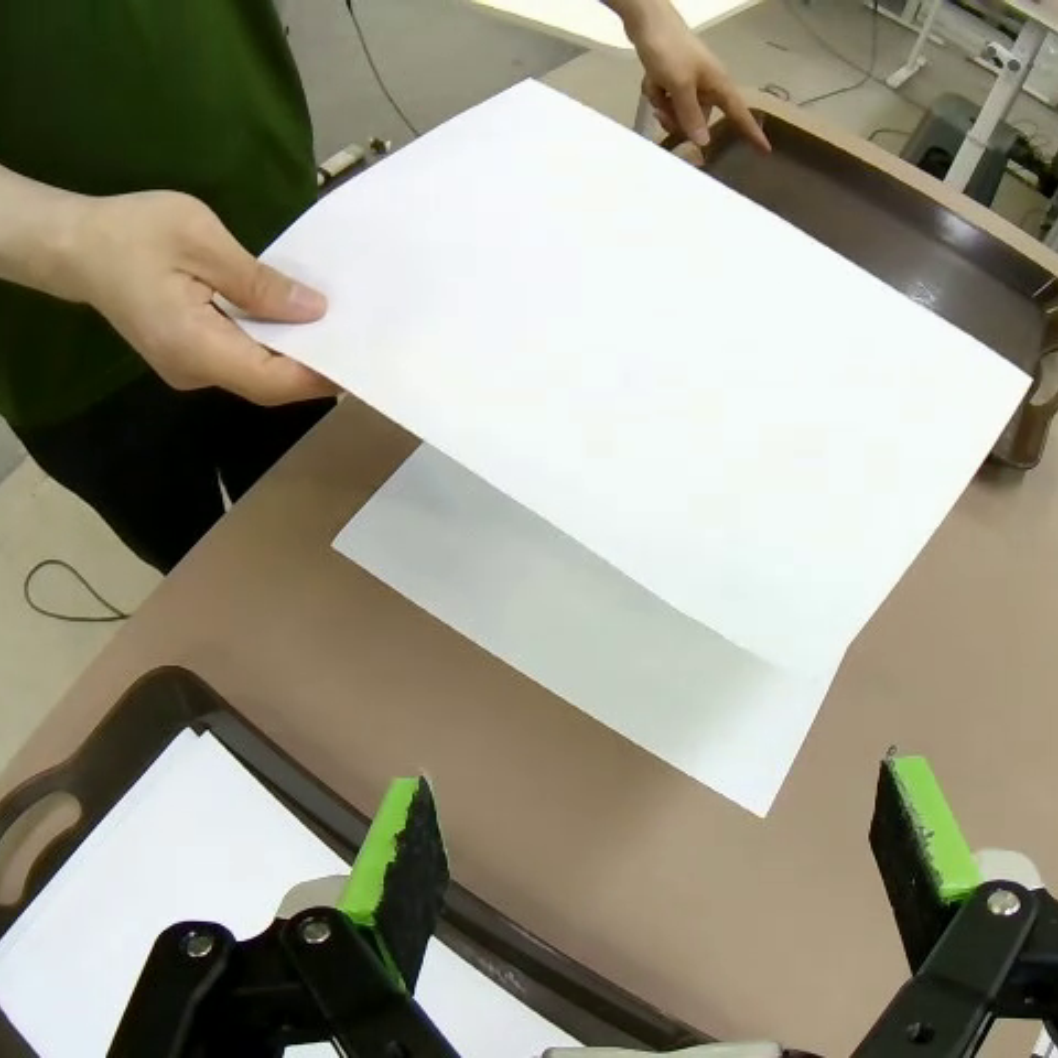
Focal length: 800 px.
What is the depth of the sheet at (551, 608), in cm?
47.6
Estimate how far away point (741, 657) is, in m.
0.46
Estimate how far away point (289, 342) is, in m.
0.30
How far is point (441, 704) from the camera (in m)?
0.42
